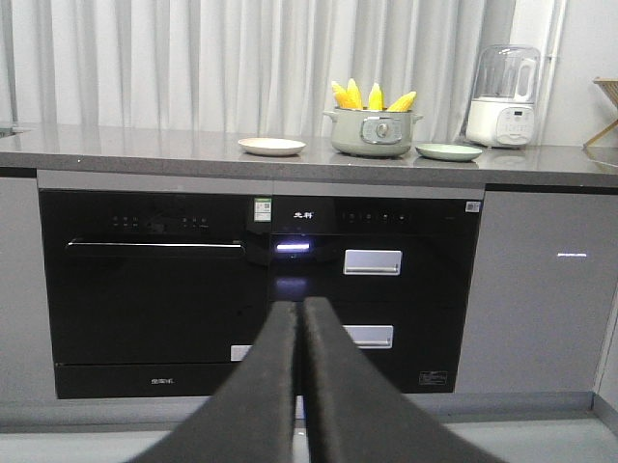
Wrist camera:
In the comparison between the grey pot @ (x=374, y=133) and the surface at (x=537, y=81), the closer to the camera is the grey pot @ (x=374, y=133).
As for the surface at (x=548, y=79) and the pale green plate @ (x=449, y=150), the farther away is the surface at (x=548, y=79).
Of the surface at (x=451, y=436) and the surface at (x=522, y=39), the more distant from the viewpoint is the surface at (x=522, y=39).
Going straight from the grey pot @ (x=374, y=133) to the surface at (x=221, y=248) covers 0.52 m.
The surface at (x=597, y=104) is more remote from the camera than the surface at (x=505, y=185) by 0.61 m.
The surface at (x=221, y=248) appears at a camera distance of 1.28 m.
